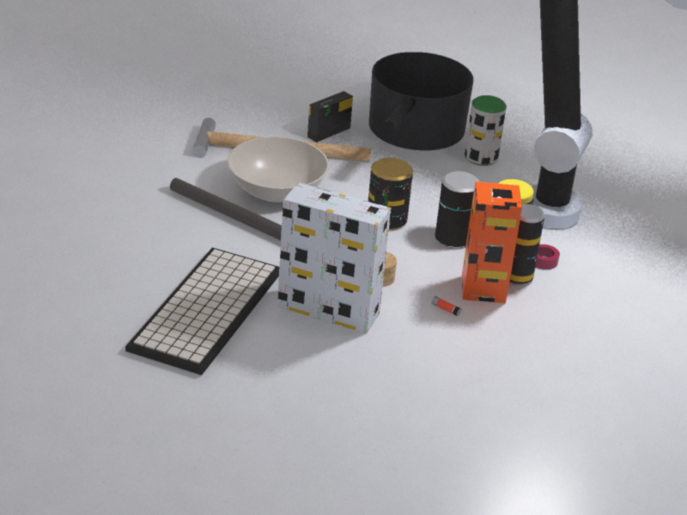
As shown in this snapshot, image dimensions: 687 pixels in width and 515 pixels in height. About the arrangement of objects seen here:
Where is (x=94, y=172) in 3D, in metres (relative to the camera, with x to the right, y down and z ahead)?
(-0.456, -0.155, 2.546)

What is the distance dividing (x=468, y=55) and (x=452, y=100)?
0.438 m

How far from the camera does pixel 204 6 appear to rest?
317.0 cm

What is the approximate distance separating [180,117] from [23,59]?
1.317 feet

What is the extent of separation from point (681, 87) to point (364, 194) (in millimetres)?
863

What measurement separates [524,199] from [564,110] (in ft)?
0.581

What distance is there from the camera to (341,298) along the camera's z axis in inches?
86.17

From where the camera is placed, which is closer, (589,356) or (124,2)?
(589,356)

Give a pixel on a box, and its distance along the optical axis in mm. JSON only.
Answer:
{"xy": [332, 257], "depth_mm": 2153}

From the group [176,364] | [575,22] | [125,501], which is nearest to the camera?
[125,501]

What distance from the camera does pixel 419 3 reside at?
326.6 centimetres

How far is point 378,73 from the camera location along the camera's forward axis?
9.064ft

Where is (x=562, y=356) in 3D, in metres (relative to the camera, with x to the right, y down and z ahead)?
(0.346, 0.157, 2.194)

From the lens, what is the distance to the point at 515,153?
2.717m

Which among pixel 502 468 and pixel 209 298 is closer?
pixel 502 468

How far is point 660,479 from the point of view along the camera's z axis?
1.977 meters

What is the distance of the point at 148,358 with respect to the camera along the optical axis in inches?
83.24

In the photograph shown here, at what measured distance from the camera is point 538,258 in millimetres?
2386
